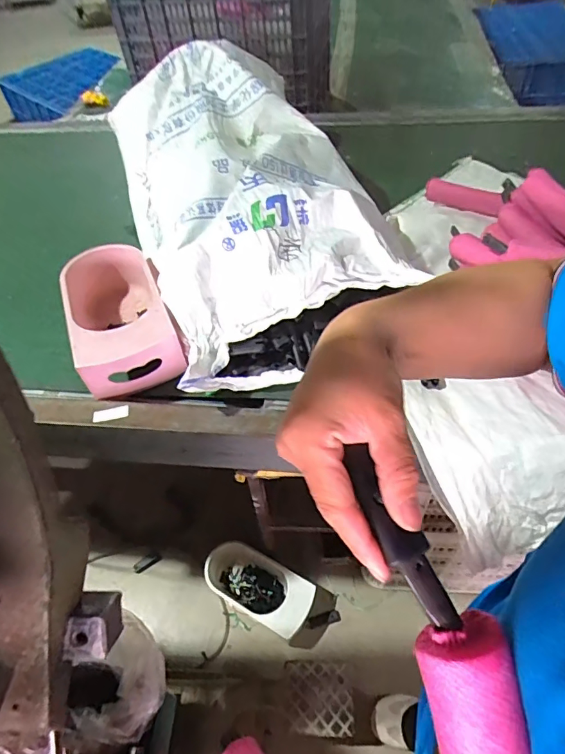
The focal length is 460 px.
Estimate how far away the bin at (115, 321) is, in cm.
79.3
